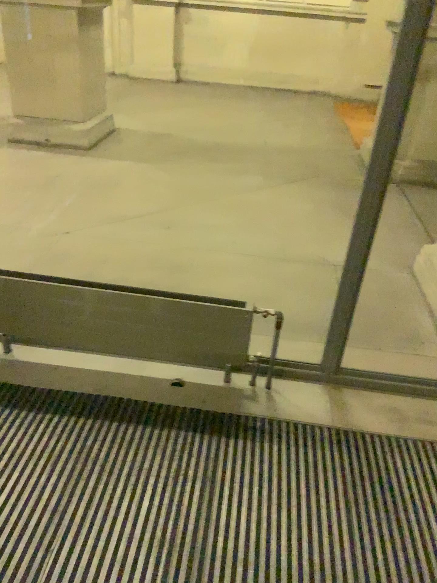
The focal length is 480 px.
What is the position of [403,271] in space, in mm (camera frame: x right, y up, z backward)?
(1170, 89, -3045)

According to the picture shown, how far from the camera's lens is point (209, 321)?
75.0 inches

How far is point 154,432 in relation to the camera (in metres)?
1.81

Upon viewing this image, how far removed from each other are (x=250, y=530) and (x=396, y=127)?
4.46ft

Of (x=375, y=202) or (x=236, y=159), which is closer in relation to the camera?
(x=375, y=202)

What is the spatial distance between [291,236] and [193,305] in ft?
5.52

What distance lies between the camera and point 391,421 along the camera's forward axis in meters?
1.94

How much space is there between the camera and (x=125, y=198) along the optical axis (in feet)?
12.4

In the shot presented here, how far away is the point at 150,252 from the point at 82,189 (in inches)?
47.9

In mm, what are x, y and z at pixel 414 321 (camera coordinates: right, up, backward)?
(1053, -192, -2582)

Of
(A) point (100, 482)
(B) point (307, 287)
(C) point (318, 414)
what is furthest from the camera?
(B) point (307, 287)

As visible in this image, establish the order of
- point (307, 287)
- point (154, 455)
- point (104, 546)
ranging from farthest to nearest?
point (307, 287) → point (154, 455) → point (104, 546)

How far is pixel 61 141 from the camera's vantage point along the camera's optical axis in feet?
15.7

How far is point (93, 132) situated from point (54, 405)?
3593 millimetres

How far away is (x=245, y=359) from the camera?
205 centimetres

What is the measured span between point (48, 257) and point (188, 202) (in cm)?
129

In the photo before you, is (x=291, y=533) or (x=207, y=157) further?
(x=207, y=157)

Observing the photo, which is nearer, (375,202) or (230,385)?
(375,202)

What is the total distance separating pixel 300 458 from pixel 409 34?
144 centimetres

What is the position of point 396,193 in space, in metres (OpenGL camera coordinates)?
(1.59, 0.82, -4.30)

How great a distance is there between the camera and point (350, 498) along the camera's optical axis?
1.62 m

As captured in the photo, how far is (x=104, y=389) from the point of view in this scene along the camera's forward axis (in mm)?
1981

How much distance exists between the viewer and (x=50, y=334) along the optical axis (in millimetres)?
2047
